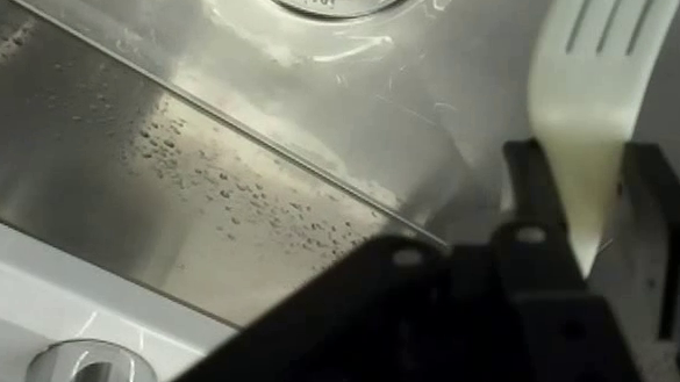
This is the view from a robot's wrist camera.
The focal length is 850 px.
For the point at (x=436, y=167) versus the point at (x=69, y=63), closer to the camera is the point at (x=69, y=63).
The distance between the lens and the point at (x=121, y=193) is 0.438 meters.
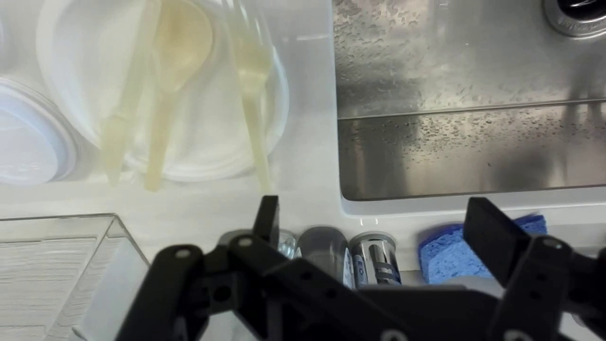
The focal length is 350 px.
For the counter @ (x=312, y=142) versus the spoon @ (x=184, y=42), closer to the camera is the spoon.
The distance between the lens and the point at (x=388, y=17) is 0.370 meters.
